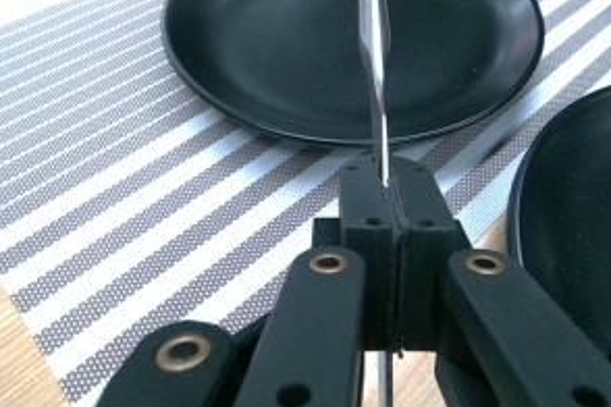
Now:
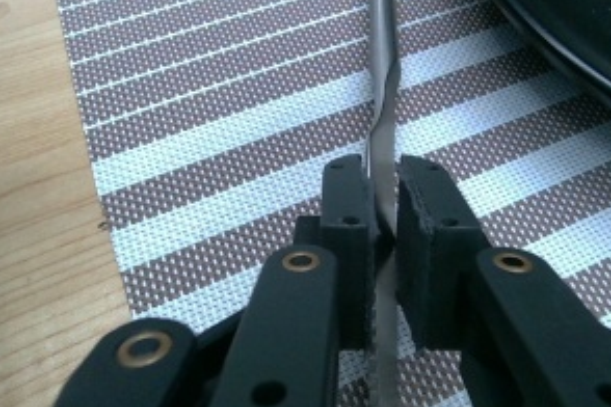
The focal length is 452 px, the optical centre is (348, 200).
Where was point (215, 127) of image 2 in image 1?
[54, 203]
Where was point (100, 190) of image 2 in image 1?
out of view
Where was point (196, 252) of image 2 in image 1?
[55, 272]
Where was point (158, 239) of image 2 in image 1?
[30, 272]
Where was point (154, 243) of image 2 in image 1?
[28, 275]
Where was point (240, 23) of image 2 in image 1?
[60, 140]
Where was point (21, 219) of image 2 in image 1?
out of view
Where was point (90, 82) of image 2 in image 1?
out of view
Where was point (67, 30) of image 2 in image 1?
out of view
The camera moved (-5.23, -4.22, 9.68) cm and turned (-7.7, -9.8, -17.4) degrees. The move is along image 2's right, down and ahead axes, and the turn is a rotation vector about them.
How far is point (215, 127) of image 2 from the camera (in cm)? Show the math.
Same point in image 1: (54, 203)
Lens distortion: small
Corrected for the turn = (54, 203) rotated by (7.7, 9.8, 17.4) degrees = (169, 74)
Parallax in y = 74 - 127 = -53 px
Pixels from centre = 74 - 200 = -126 px
Depth = (focal length · move down - pixels from centre · move ahead) / parallax = (452 · (-4.22) - (-126) · 9.68) / (-53) = (-1907.44 - (-1219.68)) / (-53) = -687.76 / (-53) = 13.0 cm
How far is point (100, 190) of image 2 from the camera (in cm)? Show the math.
Same point in image 1: out of view, so can't triangulate
Estimated depth ≈ 11.8 cm
